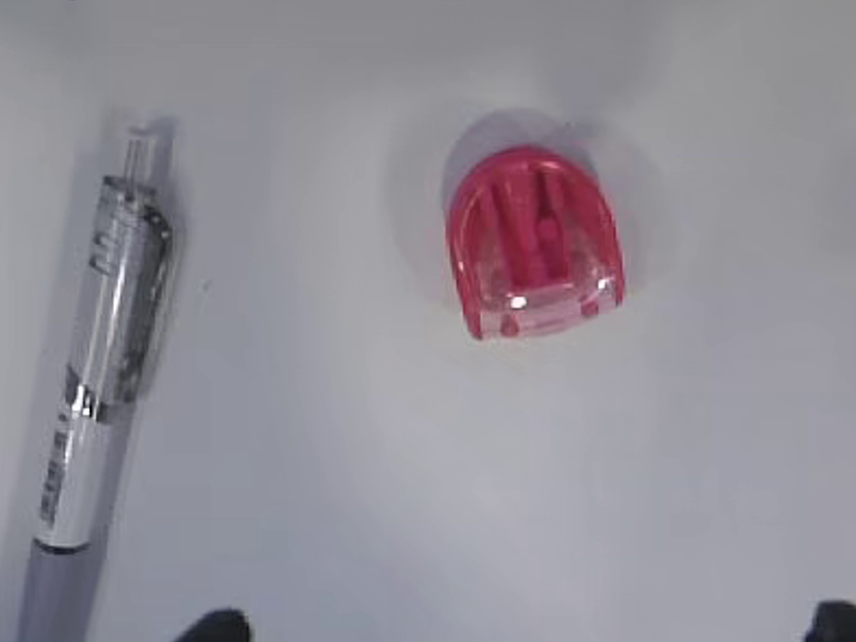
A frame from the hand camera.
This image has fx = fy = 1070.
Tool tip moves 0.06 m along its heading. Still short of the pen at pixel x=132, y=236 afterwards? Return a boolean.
true
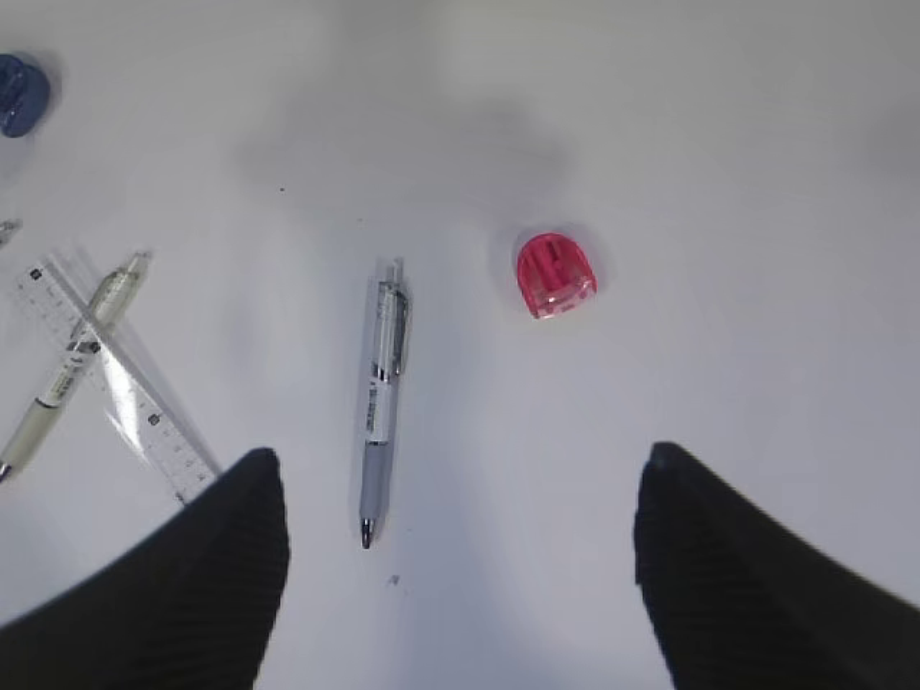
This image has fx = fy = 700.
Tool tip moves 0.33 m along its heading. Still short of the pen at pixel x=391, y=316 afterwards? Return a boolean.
false
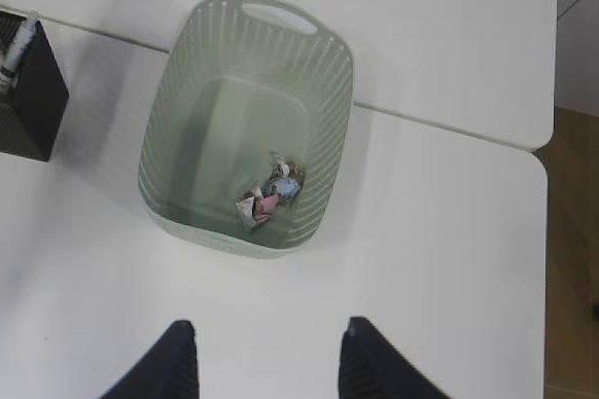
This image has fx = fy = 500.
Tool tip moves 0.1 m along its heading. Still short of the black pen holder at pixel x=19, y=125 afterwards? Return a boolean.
true
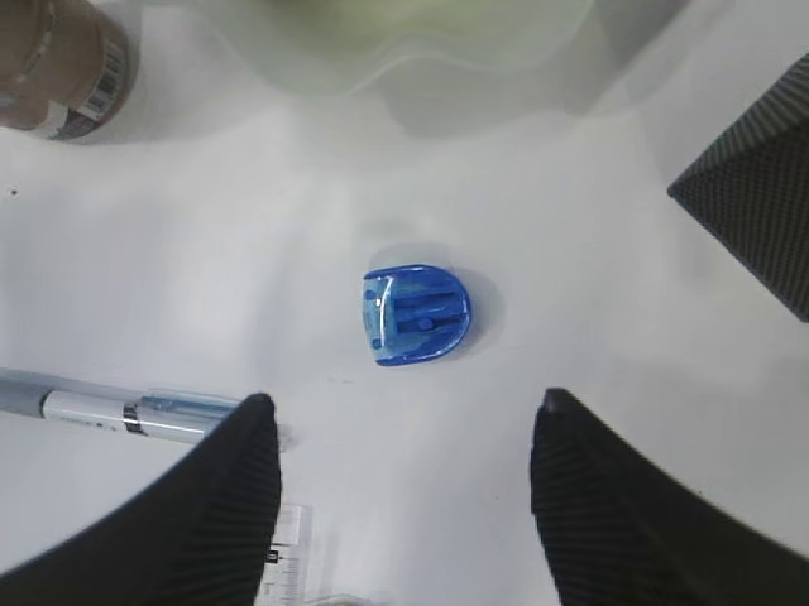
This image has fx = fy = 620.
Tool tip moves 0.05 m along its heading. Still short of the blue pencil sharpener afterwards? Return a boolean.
true
